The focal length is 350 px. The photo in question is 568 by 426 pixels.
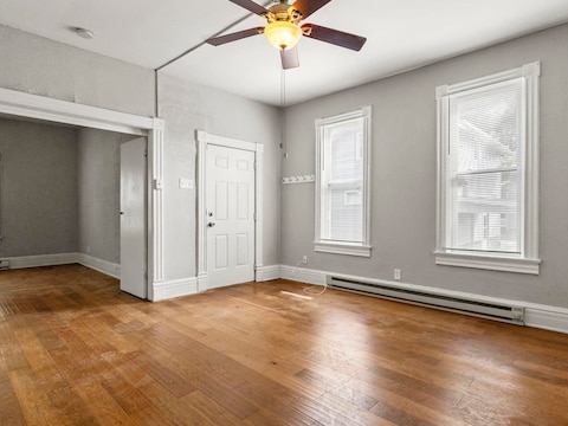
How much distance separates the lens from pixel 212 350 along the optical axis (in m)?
2.90

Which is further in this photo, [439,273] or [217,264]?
[217,264]

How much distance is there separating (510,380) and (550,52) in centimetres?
297

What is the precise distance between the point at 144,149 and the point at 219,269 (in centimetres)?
193

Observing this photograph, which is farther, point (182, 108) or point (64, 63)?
point (182, 108)

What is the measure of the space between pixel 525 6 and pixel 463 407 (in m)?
3.18

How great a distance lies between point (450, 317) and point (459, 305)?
230 mm

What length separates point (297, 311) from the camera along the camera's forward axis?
3923mm

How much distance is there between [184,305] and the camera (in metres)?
4.32

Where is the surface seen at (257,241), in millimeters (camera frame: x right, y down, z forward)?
(-406, 472, 5700)

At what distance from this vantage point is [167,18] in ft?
10.9

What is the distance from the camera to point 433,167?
12.9ft

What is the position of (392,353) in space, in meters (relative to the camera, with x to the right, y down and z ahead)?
(0.87, 1.12, 2.68)

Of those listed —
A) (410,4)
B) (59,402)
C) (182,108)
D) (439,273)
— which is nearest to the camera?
(59,402)

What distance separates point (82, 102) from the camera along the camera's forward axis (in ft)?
13.2

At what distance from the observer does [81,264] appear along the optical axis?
7.84 metres

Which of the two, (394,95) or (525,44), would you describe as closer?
(525,44)

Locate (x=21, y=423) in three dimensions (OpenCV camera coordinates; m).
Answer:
(-1.37, 1.11, 2.00)

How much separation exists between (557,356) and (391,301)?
6.35ft

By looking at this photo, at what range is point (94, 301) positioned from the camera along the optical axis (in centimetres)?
465

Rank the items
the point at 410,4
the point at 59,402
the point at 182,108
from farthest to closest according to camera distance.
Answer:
the point at 182,108, the point at 410,4, the point at 59,402

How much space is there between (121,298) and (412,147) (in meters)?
4.21

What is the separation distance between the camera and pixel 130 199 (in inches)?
196
